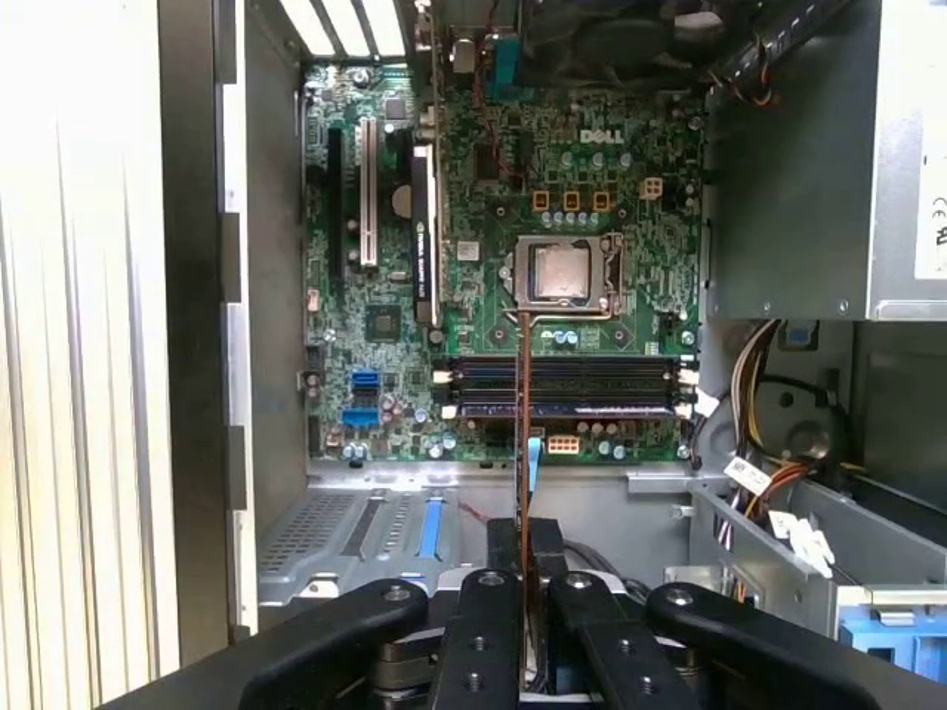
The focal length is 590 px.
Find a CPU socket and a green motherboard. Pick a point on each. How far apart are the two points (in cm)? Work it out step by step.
CPU socket: at (560, 274), depth ≈ 35.7 cm
Green motherboard: at (594, 170), depth ≈ 35.7 cm
Difference in the image plane ≈ 6.7 cm
Depth difference = 35.7 - 35.7 = 0.0 cm
Total distance = sqrt(difference in the image plane^2 + depth difference^2) = sqrt(6.7^2 + 0.0^2) = 6.7 cm
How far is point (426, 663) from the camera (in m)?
0.10
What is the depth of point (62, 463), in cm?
38.5
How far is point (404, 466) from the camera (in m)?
0.38
